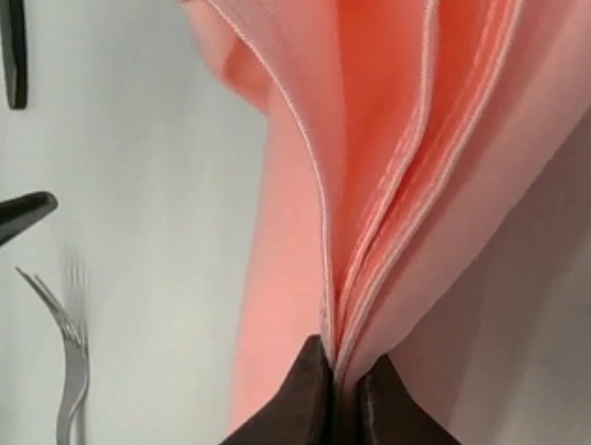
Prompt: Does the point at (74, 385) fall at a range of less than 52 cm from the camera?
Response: Yes.

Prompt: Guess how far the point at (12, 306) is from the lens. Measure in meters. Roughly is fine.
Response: 0.42 m.

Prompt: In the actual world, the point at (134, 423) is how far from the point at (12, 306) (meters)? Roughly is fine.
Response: 0.15 m.

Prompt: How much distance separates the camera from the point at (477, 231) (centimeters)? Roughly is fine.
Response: 13 cm.

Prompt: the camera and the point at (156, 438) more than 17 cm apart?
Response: Yes.

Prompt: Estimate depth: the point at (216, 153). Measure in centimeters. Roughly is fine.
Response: 24 cm.

